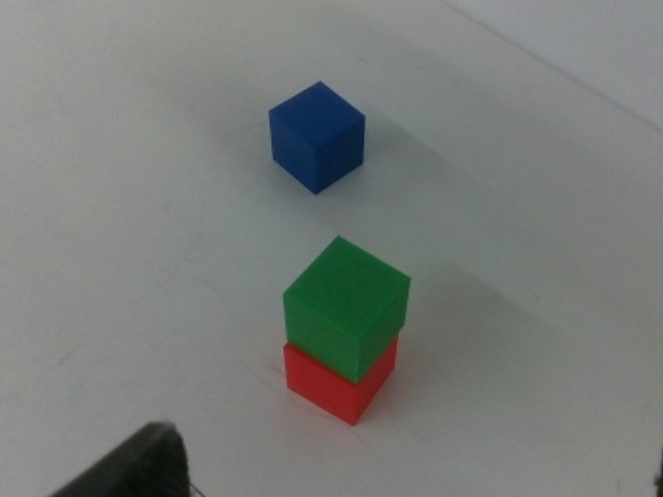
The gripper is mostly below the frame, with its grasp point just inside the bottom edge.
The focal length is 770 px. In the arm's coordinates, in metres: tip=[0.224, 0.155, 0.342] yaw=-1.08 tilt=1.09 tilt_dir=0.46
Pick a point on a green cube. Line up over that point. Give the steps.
Green cube: at (346, 300)
Spot straight below the gripper: below the image
Offset right in the image ≈ -0.013 m
Offset up in the image ≈ 0.207 m
Image right, in the arm's axes = (cos(yaw), sin(yaw)) = (cos(-1.08), sin(-1.08)) = (0.471, -0.882)
Image up, in the arm's axes = (-sin(yaw), cos(yaw)) = (0.882, 0.471)
Move = offset right × image right + offset up × image up = -0.013 × (0.471, -0.882) + 0.207 × (0.882, 0.471) = (0.176, 0.109) m
New position = tip + move = (0.224, 0.155) + (0.176, 0.109) = (0.400, 0.264) m
Distance to move = √(0.176² + 0.109²) = 0.207 m
Lined up before moving (within 0.02 m)? 0.207 ≥ 0.02, so no
